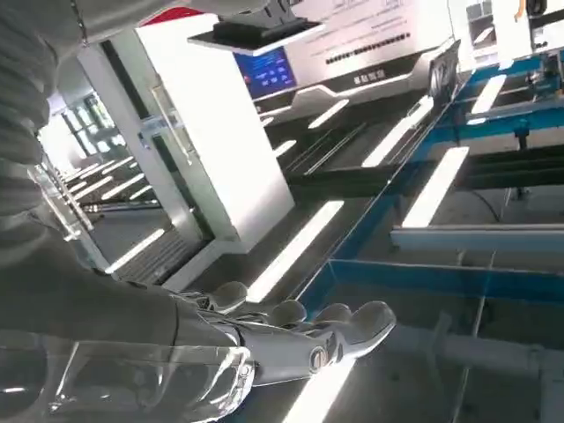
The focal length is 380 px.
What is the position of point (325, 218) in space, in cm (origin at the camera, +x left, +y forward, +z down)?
(-40.3, 349.2, 6.2)

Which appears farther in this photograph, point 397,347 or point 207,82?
point 207,82

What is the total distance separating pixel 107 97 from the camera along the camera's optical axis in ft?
11.655

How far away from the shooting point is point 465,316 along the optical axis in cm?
224.3

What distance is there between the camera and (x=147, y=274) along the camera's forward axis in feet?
12.161

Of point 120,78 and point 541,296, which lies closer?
point 541,296

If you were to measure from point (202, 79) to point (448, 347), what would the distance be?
2.855 m

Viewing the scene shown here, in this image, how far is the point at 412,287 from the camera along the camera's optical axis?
2.463m

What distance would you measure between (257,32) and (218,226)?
2.643 m

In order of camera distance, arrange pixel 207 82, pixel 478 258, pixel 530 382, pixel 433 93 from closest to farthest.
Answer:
pixel 530 382 → pixel 478 258 → pixel 207 82 → pixel 433 93

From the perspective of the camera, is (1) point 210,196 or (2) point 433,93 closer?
(1) point 210,196

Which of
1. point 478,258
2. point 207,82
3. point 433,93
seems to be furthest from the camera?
point 433,93

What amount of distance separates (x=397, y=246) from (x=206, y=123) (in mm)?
1956

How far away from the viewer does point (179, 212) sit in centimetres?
397.1

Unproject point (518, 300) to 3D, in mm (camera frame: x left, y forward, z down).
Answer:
(-1353, 2109, 507)

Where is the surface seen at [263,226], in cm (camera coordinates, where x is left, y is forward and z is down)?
(19.0, 392.1, 15.9)

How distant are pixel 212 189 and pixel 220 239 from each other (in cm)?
61.3

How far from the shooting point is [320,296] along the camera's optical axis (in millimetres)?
2657

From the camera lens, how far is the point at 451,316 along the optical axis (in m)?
2.274

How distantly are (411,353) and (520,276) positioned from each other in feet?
2.431

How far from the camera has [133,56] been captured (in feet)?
10.482

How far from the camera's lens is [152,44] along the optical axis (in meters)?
3.065

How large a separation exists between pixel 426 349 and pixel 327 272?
83.5 cm
